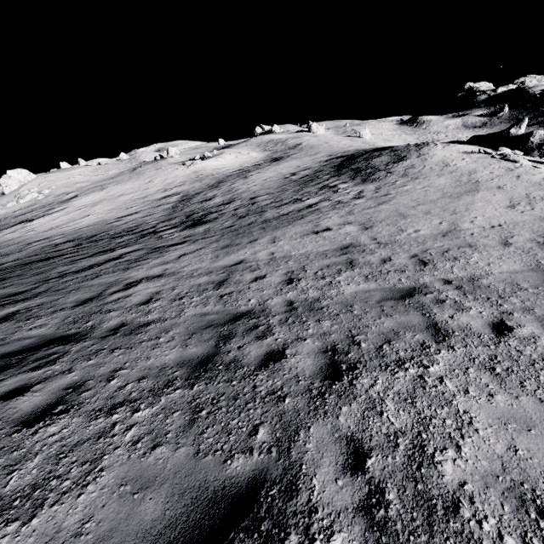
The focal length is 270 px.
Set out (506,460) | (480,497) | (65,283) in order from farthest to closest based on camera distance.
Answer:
(65,283)
(506,460)
(480,497)

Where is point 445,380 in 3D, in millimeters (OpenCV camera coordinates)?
(2357, 1478, 3702)

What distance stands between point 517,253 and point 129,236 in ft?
63.0

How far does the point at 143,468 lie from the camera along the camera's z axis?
2855 millimetres

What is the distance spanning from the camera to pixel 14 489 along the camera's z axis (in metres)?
2.73

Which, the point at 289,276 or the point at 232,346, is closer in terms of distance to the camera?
the point at 232,346

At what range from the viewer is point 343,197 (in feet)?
57.0

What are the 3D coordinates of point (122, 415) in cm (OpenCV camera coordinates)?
(-200, 191, 363)

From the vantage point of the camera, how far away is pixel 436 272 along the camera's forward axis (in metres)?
7.65

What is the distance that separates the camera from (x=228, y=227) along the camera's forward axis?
1597 centimetres

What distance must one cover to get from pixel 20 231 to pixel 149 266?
2457 cm

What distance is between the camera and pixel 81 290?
9238 millimetres

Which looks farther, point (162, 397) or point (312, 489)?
point (162, 397)

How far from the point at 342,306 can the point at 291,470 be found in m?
4.02

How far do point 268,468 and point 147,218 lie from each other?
22773mm

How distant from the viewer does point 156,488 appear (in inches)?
104

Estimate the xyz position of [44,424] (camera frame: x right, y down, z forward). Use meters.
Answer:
(-2.98, 1.99, 3.56)

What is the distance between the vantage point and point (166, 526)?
231 cm

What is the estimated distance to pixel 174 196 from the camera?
95.7 ft

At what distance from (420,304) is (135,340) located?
6.10 meters

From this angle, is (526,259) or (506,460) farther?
(526,259)

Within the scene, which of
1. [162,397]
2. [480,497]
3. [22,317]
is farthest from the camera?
[22,317]

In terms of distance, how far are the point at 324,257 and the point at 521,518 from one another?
7.80 metres
